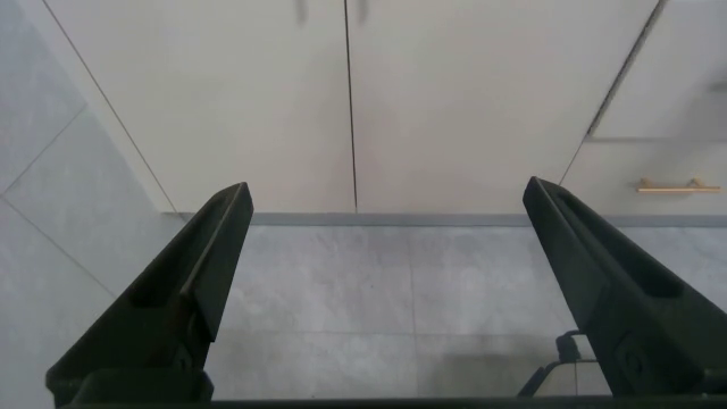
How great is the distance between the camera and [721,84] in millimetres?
553

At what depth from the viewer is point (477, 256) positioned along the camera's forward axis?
0.859 m

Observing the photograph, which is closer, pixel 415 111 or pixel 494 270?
pixel 415 111

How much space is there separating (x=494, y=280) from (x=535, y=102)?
407 millimetres

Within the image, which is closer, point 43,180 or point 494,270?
point 43,180

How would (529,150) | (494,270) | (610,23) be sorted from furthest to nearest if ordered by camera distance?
(494,270), (529,150), (610,23)

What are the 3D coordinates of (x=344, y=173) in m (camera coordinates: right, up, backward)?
(-0.041, 0.069, -0.710)

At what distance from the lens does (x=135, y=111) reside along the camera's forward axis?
605 millimetres

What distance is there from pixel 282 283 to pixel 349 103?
443mm

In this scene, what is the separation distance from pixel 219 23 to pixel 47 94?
280 mm

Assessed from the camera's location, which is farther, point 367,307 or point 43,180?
point 367,307

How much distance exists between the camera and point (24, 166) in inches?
19.18

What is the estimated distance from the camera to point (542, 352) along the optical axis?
2.344 feet

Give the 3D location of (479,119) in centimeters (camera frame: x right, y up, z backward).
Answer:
(18.9, 14.8, -60.7)

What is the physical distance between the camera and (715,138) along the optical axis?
2.082ft

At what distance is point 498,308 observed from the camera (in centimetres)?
77.4

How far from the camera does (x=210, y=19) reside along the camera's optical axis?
487 millimetres

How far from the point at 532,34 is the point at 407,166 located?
29.5 cm

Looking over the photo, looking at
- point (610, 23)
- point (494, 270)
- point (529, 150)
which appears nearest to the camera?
point (610, 23)

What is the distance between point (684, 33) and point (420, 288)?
0.609 metres

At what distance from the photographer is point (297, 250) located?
0.884 metres

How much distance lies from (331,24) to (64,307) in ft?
1.927

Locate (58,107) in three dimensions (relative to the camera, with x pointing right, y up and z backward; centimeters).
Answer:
(-46.5, 15.4, -54.0)
